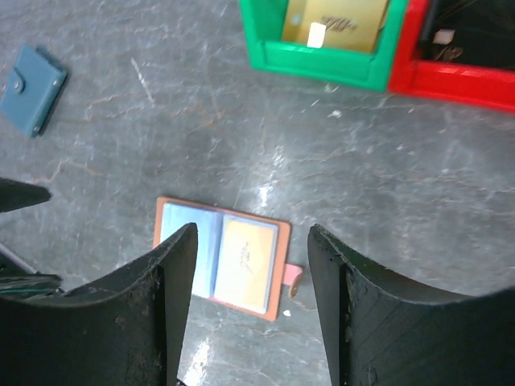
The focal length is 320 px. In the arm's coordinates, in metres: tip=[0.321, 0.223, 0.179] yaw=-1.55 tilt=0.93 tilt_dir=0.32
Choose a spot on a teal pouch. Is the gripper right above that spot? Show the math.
Teal pouch: at (32, 90)
Going straight down, the gripper lands at: (317, 209)
Offset right in the picture ≈ -0.377 m
Offset up in the picture ≈ 0.159 m
Picture right, in the arm's axes = (cos(yaw), sin(yaw)) = (cos(-1.55), sin(-1.55)) = (0.021, -1.000)
Picture up, in the arm's axes = (-sin(yaw), cos(yaw)) = (1.000, 0.021)
Move = offset right × picture right + offset up × picture up = -0.377 × (0.021, -1.000) + 0.159 × (1.000, 0.021) = (0.151, 0.380) m
New position = tip + move = (0.321, 0.223) + (0.151, 0.380) = (0.472, 0.603) m
Length of the move = √(0.151² + 0.380²) = 0.409 m
Lined up (within 0.02 m)? 0.409 ≥ 0.02, so no
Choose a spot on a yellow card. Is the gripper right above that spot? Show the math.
Yellow card: at (334, 19)
Going straight down, the gripper lands at: (317, 209)
Offset right in the picture ≈ 0.021 m
Offset up in the picture ≈ 0.171 m
Picture right, in the arm's axes = (cos(yaw), sin(yaw)) = (cos(-1.55), sin(-1.55)) = (0.021, -1.000)
Picture up, in the arm's axes = (-sin(yaw), cos(yaw)) = (1.000, 0.021)
Move = offset right × picture right + offset up × picture up = 0.021 × (0.021, -1.000) + 0.171 × (1.000, 0.021) = (0.171, -0.017) m
New position = tip + move = (0.321, 0.223) + (0.171, -0.017) = (0.492, 0.206) m
Length of the move = √(0.171² + (-0.017)²) = 0.172 m
Lined up (within 0.02 m)? 0.172 ≥ 0.02, so no
